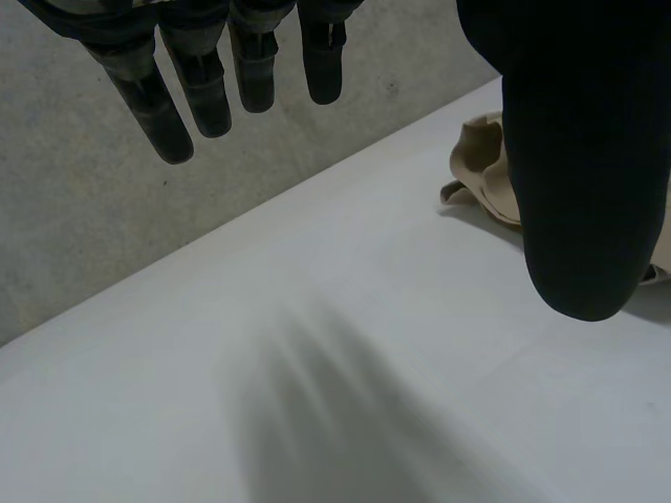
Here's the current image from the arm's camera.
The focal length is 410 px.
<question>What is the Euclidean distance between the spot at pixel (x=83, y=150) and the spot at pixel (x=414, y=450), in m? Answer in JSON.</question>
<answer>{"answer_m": 0.596}</answer>
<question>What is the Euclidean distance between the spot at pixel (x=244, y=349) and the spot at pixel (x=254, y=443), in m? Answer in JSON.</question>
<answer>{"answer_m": 0.096}</answer>
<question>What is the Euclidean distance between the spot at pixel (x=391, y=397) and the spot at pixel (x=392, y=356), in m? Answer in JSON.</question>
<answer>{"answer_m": 0.032}</answer>
